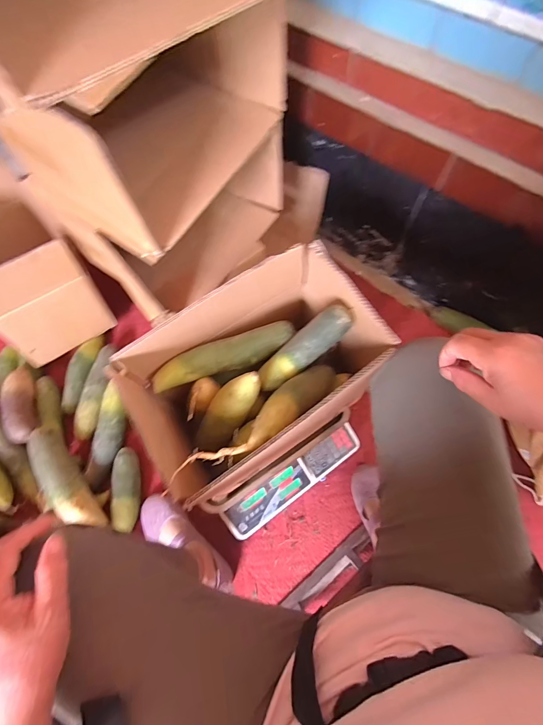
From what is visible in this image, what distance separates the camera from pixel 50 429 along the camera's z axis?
0.721 metres

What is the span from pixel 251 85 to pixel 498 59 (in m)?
0.378

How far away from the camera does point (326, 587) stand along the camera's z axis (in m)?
0.663

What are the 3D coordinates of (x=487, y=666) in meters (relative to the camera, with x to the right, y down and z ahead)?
(0.162, 0.228, 0.254)

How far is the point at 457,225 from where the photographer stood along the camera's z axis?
2.583 feet

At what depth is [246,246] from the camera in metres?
0.749

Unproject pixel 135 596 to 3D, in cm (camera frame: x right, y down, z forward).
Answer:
(-13.5, 23.3, 34.0)

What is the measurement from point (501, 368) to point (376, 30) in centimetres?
62.7

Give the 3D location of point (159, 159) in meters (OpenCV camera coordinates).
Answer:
(-0.208, -0.379, 0.641)

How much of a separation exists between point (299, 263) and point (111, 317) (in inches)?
21.69

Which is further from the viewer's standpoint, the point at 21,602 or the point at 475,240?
the point at 475,240

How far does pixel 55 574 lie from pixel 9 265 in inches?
22.20

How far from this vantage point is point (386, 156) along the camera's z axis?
68.2cm

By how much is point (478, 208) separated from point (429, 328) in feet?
1.106

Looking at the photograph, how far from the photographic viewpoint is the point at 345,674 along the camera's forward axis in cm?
28.5

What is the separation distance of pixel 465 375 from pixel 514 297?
0.613m

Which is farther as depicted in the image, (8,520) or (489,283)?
(489,283)

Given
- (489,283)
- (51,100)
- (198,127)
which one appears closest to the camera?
(51,100)

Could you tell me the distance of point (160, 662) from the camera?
325 millimetres

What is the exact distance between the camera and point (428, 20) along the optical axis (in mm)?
542

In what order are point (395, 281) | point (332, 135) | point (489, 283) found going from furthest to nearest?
point (395, 281) > point (489, 283) > point (332, 135)

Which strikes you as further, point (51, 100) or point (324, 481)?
point (324, 481)

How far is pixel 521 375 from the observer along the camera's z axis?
0.275m
